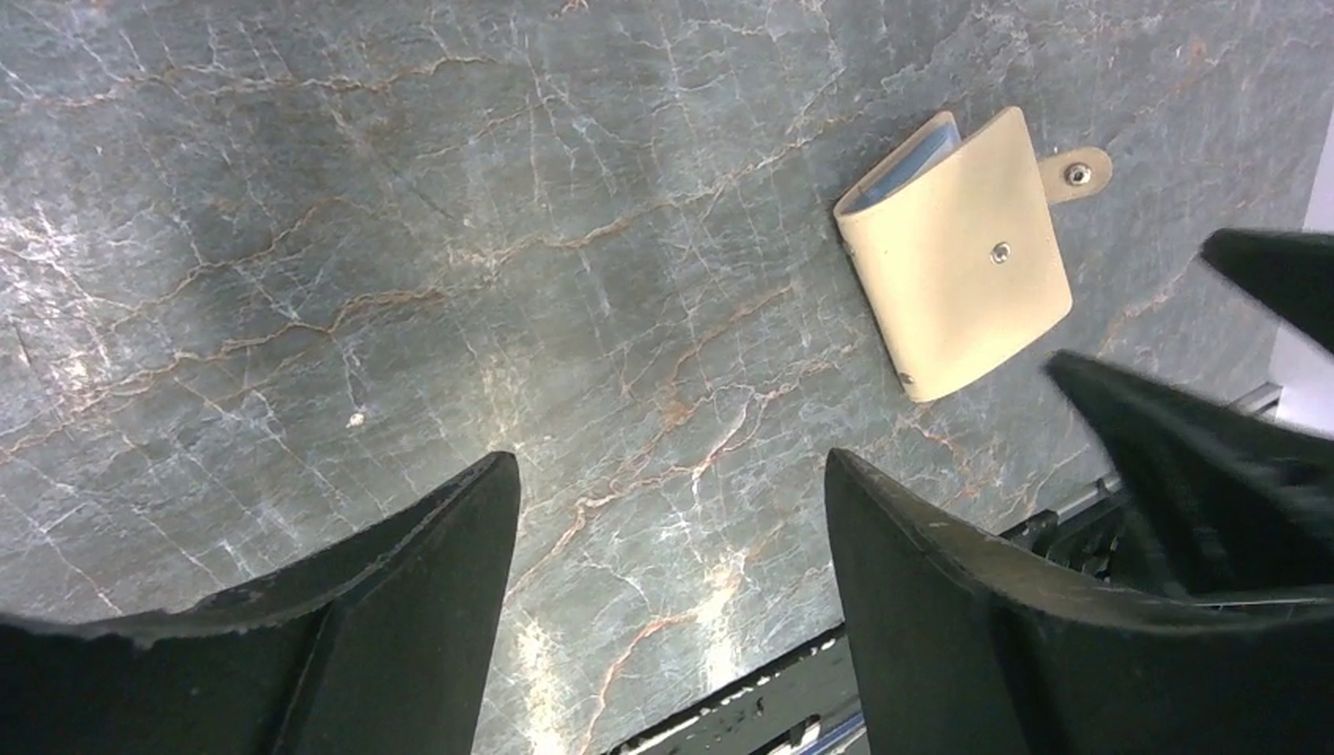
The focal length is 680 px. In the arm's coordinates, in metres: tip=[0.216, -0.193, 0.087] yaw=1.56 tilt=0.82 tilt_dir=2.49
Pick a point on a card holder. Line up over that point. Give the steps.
Card holder: at (943, 216)
Where the gripper would land: (533, 385)
Gap right in the image ≈ 0.156 m
Gap up in the image ≈ 0.050 m
Image right, in the arm's axes = (cos(yaw), sin(yaw)) = (cos(1.56), sin(1.56)) = (0.011, 1.000)
Image up, in the arm's axes = (-sin(yaw), cos(yaw)) = (-1.000, 0.011)
Move = gap right × image right + gap up × image up = 0.156 × (0.011, 1.000) + 0.050 × (-1.000, 0.011) = (-0.048, 0.157) m
Goal = tip + move = (0.216, -0.193) + (-0.048, 0.157) = (0.168, -0.036) m
Length of the move = √((-0.048)² + 0.157²) = 0.164 m
Lined up before the move (within 0.02 m)? 0.164 ≥ 0.02, so no
